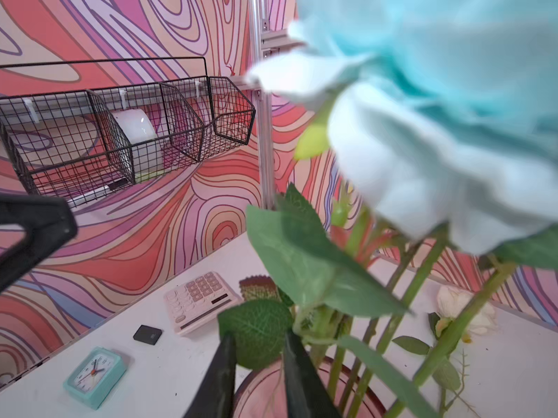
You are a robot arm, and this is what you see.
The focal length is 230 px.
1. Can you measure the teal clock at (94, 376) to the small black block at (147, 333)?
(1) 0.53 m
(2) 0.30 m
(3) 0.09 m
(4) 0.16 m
3
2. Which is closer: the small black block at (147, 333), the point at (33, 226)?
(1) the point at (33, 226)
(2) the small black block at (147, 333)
1
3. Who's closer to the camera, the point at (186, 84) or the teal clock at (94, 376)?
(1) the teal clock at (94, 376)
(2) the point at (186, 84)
1
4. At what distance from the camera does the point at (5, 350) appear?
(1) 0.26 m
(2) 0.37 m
2
